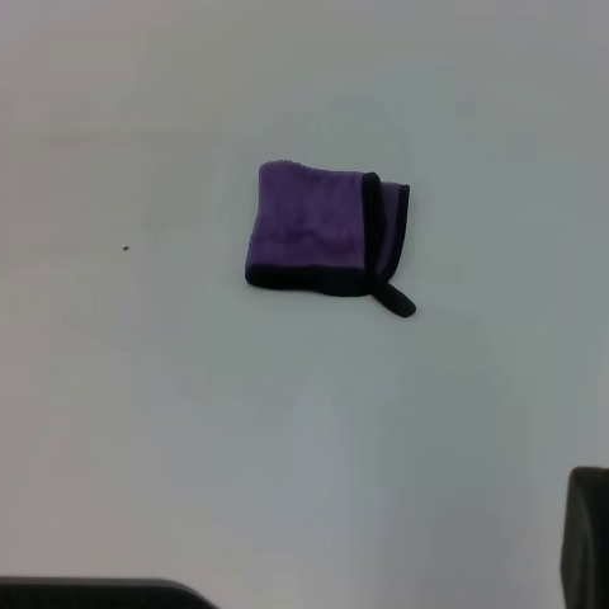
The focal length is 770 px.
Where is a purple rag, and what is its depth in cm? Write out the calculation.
Location: (330, 227)
Endpoints: (255, 226), (401, 246)
Size in pixels = sqrt((401 - 255)^2 + (246 - 226)^2) = 147 px
True size: about 11.1 cm
Distance = focal length * true size / size in pixels = 770 * 11.1 / 147 = 58.1 cm
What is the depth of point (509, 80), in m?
0.695
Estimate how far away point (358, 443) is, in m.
0.506
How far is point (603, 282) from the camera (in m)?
0.579
